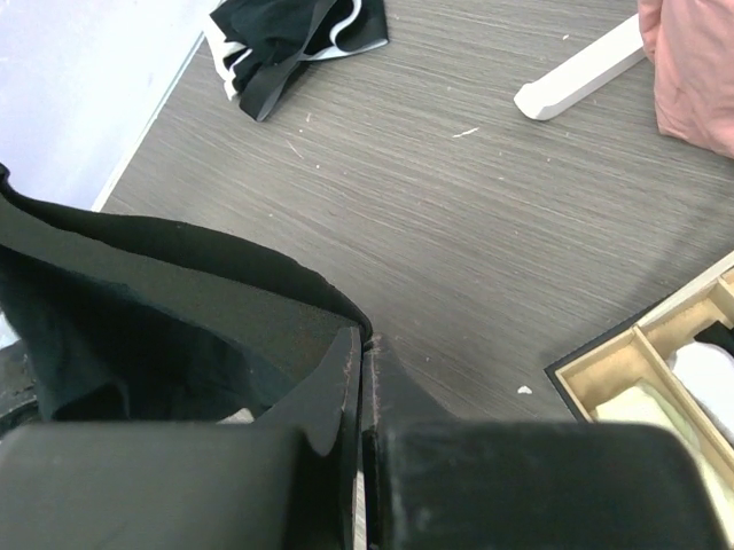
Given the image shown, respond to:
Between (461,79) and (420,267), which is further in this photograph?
(461,79)

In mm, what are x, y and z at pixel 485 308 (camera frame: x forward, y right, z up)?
(413, 99, -28)

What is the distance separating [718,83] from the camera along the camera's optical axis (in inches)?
10.76

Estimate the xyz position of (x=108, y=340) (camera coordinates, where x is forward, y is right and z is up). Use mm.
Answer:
(249, -130, -33)

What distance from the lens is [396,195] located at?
0.481 metres

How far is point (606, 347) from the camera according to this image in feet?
1.068

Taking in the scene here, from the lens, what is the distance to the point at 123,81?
69.5 cm

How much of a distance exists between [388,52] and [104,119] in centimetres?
42.7

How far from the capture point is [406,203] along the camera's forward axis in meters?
0.473

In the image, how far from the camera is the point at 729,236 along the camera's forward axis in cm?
35.3

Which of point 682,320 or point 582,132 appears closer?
point 682,320

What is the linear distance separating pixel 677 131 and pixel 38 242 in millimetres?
419

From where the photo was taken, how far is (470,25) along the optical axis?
49.9 centimetres

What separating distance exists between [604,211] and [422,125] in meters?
0.192

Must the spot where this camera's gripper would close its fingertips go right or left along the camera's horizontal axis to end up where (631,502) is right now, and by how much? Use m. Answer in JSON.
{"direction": "right", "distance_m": 0.019}

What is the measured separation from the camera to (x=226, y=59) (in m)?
0.616

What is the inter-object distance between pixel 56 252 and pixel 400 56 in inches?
16.13

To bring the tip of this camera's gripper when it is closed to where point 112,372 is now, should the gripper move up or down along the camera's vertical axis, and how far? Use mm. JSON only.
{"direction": "down", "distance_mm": 29}

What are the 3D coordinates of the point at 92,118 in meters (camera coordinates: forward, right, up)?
(0.686, -0.380, 0.216)

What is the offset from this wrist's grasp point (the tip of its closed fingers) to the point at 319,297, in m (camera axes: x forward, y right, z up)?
(0.045, -0.016, 0.011)

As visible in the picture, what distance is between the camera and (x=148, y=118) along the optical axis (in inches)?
26.95

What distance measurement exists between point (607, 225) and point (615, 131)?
83mm

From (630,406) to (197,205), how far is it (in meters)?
0.493

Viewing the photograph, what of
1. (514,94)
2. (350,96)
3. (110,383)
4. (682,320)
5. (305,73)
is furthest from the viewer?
(305,73)

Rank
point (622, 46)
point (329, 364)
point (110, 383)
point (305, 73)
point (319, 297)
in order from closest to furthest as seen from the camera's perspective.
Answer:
point (329, 364) < point (319, 297) < point (110, 383) < point (622, 46) < point (305, 73)

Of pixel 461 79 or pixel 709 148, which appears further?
pixel 461 79

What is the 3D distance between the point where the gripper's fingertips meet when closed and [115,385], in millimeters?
159
